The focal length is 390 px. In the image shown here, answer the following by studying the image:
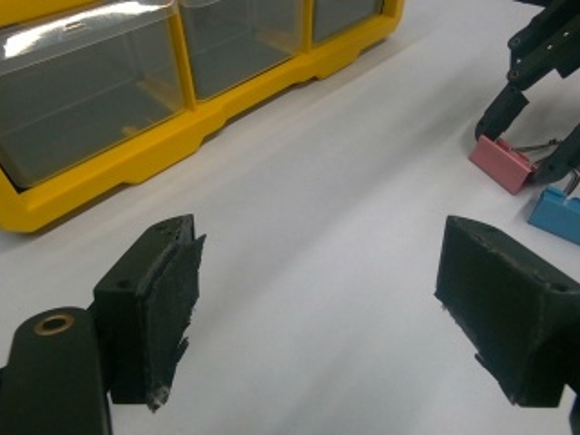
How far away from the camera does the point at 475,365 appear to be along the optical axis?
0.181 metres

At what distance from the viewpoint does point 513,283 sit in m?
0.075

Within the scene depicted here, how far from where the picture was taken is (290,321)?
0.643 ft

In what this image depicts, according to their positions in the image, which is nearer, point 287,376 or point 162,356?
point 162,356

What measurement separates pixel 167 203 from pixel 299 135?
11.3 cm

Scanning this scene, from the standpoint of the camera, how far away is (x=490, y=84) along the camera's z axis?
1.157 ft

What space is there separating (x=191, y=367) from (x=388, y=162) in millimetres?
186

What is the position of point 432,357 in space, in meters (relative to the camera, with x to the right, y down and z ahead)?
(0.066, 0.066, 0.184)

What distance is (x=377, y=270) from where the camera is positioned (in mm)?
217

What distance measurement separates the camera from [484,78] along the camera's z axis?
35.9 centimetres

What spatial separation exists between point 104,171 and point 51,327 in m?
0.191

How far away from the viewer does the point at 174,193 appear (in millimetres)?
257

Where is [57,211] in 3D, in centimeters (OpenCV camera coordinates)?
(-13.5, -0.4, 22.5)

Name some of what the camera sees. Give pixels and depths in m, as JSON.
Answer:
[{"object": "table", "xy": [336, 209], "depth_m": 0.248}]

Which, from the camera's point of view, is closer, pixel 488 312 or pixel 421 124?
pixel 488 312

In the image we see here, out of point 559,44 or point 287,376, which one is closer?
point 287,376

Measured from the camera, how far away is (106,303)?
6.7 centimetres

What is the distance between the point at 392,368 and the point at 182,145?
192 millimetres
